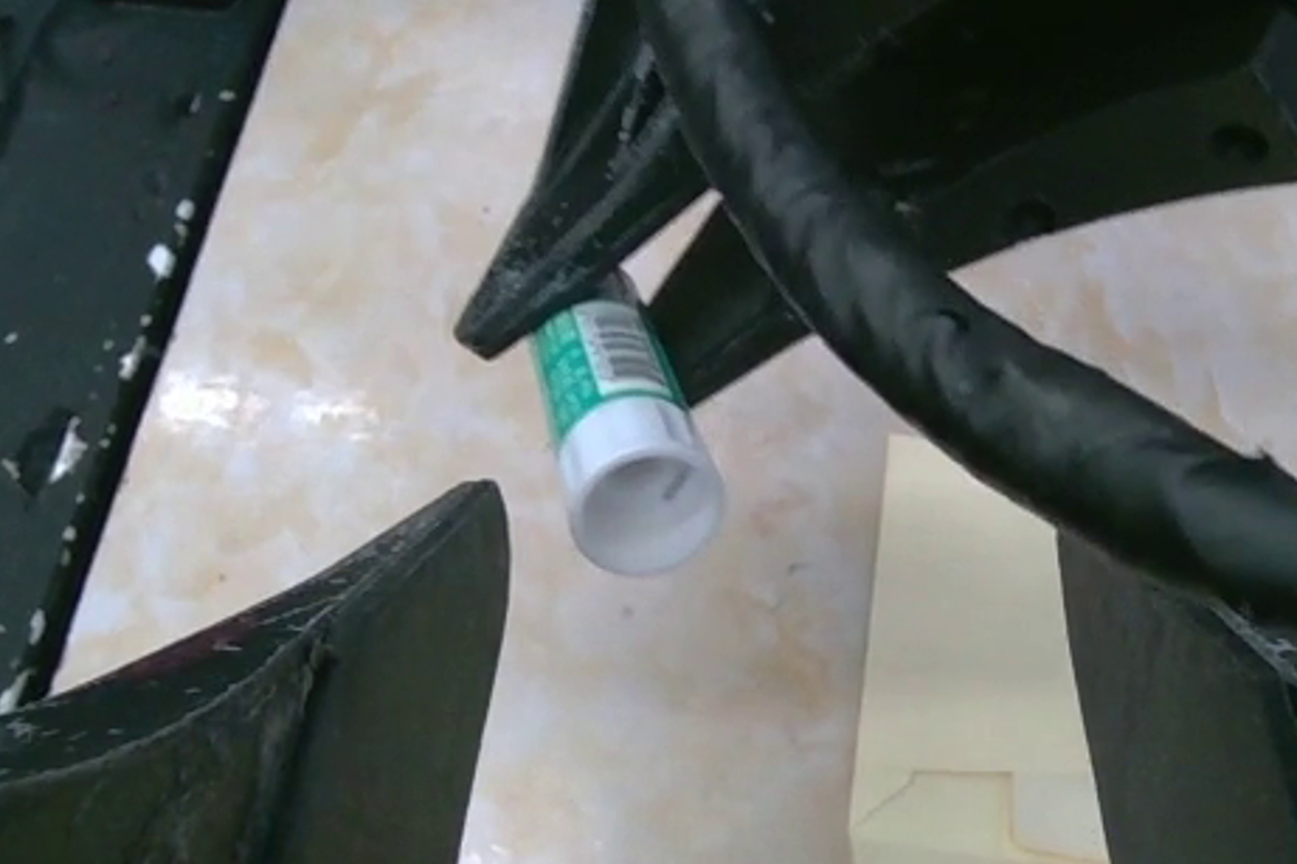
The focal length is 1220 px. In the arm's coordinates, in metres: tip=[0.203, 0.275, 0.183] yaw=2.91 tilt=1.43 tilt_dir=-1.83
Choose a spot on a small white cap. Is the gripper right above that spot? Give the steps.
Small white cap: pixel (637, 471)
Spot straight below the gripper: (675, 806)
Gap right in the picture ≈ -0.019 m
Gap up in the picture ≈ 0.005 m
Picture right, in the arm's axes = (cos(yaw), sin(yaw)) = (cos(2.91), sin(2.91)) = (-0.973, 0.230)
Picture up, in the arm's axes = (-sin(yaw), cos(yaw)) = (-0.230, -0.973)
Move = gap right × picture right + gap up × picture up = -0.019 × (-0.973, 0.230) + 0.005 × (-0.230, -0.973) = (0.017, -0.009) m
Target = tip + move = (0.203, 0.275) + (0.017, -0.009) = (0.220, 0.266) m
Distance to move = √(0.017² + (-0.009)²) = 0.019 m
Lined up (within 0.02 m)? 0.019 < 0.02, so yes
